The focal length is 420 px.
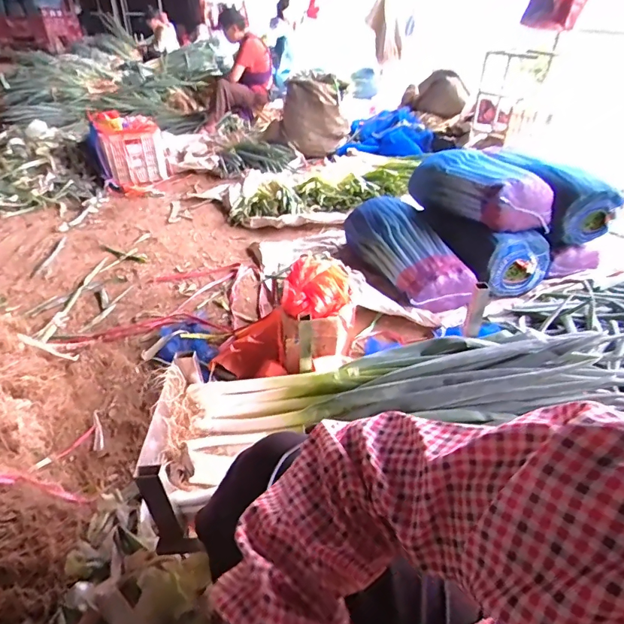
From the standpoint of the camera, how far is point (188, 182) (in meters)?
2.708

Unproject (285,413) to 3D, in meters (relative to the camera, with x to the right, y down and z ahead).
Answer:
(-0.054, 0.204, 0.852)

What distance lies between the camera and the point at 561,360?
82.6cm

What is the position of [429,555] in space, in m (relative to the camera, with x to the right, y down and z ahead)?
(0.076, 0.157, 0.272)

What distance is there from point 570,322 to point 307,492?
1456 millimetres

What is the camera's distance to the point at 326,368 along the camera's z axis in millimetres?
1208

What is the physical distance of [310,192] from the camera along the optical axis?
238.5 centimetres

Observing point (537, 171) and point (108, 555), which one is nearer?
point (108, 555)

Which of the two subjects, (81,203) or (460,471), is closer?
(460,471)

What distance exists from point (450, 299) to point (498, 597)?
144.9 cm

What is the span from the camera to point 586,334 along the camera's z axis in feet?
2.714

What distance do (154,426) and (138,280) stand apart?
113.8 centimetres

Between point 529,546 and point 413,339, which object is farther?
point 413,339

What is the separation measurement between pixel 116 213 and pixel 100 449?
1623mm

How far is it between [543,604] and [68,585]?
0.905 m

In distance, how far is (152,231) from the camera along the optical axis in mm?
2150

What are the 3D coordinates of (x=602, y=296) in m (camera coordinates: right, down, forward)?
(1.155, -0.061, 1.678)

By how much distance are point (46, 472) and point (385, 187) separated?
214.8 cm

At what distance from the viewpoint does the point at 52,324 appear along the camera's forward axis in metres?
1.513

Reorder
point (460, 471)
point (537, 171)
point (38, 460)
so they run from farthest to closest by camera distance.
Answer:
point (537, 171) → point (38, 460) → point (460, 471)

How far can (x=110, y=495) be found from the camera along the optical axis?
0.971m

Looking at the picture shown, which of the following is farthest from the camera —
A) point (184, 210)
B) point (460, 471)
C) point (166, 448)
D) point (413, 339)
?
point (184, 210)

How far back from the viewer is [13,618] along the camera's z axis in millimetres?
722
